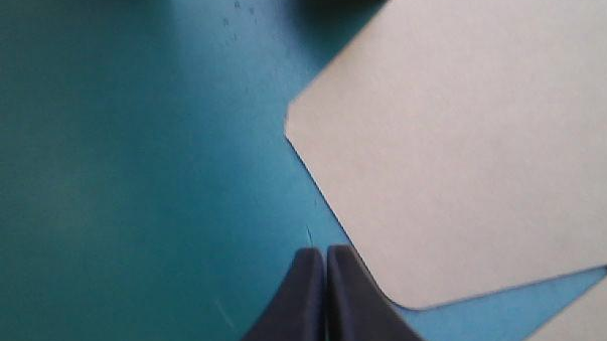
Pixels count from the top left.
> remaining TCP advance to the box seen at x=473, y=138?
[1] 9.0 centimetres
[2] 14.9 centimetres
[2]
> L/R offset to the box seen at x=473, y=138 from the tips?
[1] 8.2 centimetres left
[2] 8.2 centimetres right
[2]
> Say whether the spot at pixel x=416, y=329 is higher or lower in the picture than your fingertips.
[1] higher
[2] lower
[2]
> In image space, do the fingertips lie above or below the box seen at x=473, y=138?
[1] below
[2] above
[1]
